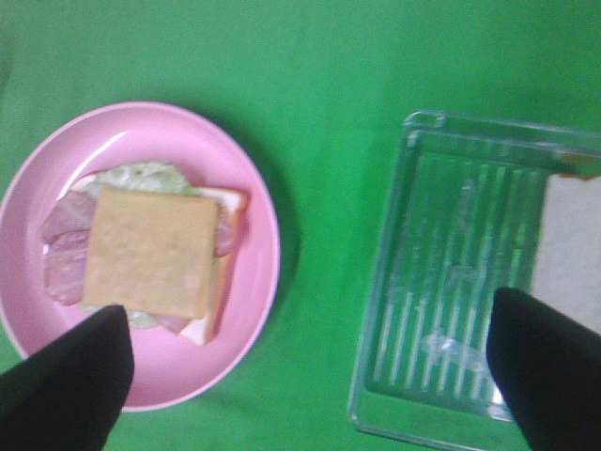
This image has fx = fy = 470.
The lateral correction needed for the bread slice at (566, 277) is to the right.
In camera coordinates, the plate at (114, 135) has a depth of 35cm.
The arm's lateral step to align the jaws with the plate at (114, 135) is 13cm to the left.
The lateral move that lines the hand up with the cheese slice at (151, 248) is 10cm to the left.
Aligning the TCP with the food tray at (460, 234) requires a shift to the right.
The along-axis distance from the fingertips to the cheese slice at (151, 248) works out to 19cm.
